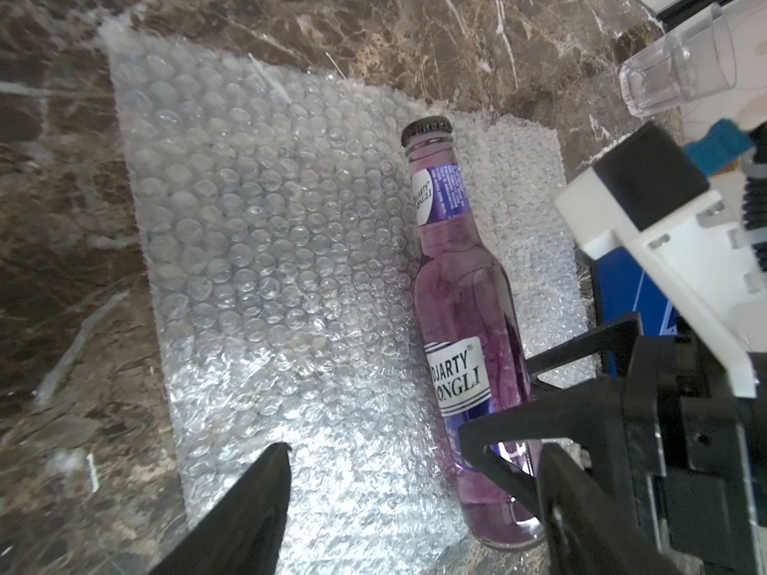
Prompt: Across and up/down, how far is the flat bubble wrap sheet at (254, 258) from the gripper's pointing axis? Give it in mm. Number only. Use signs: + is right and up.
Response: [-72, 20]

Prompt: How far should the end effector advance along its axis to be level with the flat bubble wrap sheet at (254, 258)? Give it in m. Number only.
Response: 0.080

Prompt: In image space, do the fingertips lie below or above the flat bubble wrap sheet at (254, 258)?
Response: below

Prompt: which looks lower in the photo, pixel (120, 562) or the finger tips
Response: pixel (120, 562)

